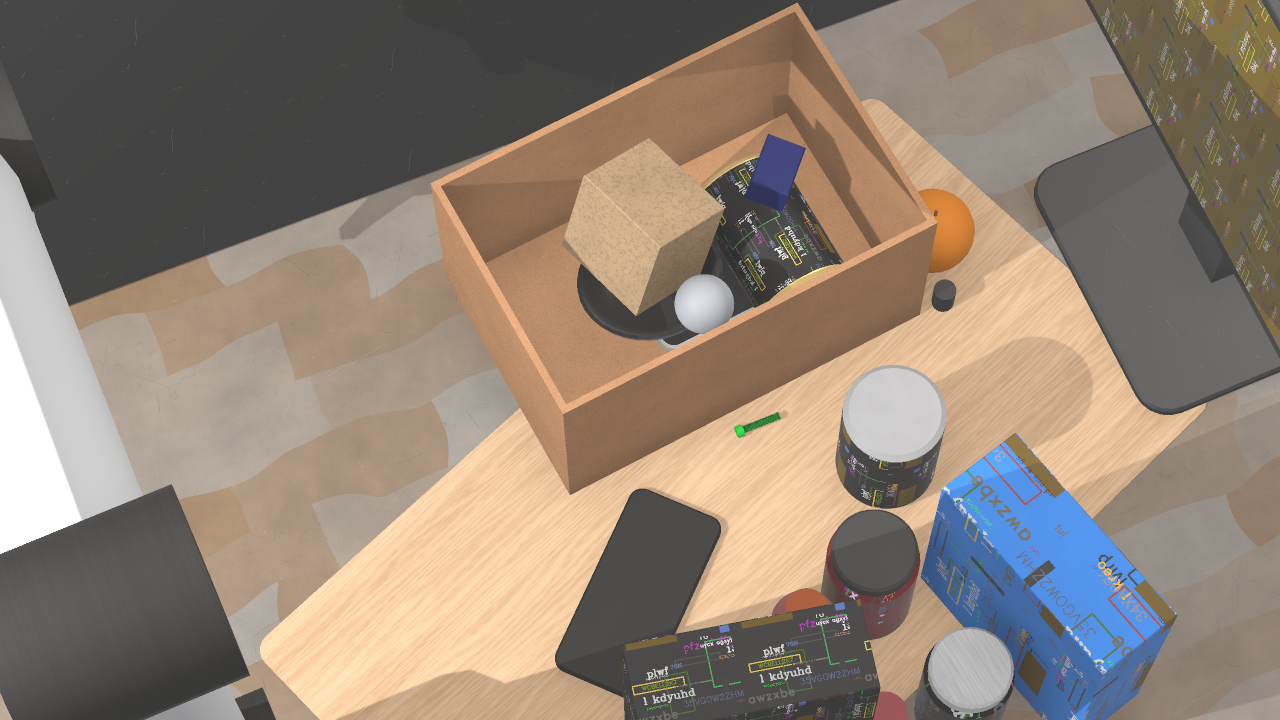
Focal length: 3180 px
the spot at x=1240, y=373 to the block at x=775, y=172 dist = 38 centimetres
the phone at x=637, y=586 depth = 232 centimetres
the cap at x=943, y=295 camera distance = 238 centimetres
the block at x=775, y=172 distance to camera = 233 centimetres
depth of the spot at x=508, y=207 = 235 centimetres
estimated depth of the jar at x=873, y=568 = 221 centimetres
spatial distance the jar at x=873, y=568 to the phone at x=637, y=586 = 20 centimetres
